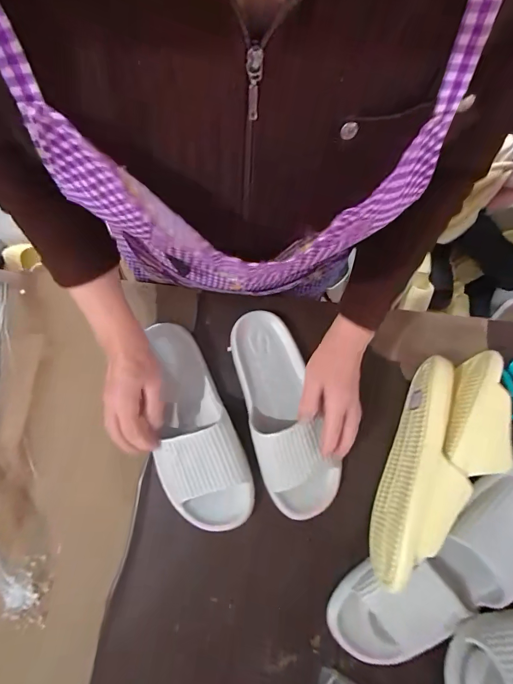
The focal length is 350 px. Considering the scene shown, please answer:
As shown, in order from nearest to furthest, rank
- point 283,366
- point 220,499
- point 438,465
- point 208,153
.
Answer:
point 208,153
point 438,465
point 220,499
point 283,366

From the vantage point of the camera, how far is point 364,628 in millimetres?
423

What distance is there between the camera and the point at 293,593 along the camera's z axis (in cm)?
45.1

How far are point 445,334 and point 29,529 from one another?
0.641 meters

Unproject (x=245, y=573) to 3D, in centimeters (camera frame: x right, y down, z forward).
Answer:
(-1.4, 30.2, 46.1)

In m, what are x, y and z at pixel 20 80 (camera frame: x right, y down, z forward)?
(-0.100, -0.111, 0.151)

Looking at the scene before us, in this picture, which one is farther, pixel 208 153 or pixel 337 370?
pixel 337 370

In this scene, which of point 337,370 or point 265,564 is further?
point 265,564

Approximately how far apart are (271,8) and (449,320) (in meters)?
0.500

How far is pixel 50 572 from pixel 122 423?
23.8 centimetres

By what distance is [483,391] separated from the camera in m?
0.394

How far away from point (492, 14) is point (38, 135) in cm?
21.1

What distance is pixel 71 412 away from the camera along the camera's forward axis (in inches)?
19.29

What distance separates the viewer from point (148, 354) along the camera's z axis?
41.1cm

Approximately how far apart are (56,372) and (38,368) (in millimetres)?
25

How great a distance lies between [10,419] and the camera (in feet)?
1.566

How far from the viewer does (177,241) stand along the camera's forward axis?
0.258 meters

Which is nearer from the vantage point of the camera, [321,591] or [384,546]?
[384,546]

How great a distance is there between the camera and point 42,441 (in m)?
0.471

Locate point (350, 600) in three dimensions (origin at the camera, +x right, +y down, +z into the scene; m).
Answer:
(0.116, 0.318, 0.435)

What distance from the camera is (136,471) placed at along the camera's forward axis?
525mm

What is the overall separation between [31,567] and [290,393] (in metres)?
0.388

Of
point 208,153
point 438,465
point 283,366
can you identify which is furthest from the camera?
point 283,366
